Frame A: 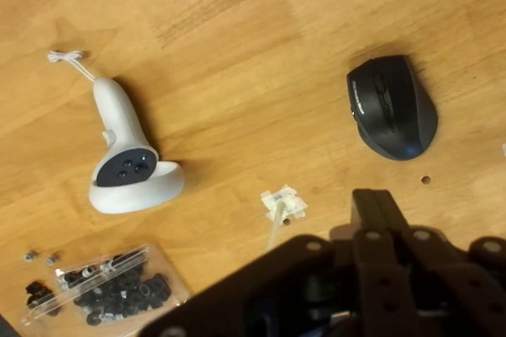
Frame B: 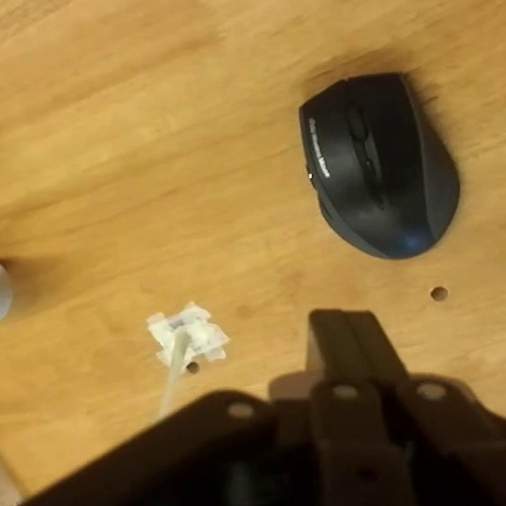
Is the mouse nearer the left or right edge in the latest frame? right
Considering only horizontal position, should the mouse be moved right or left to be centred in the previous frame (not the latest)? left
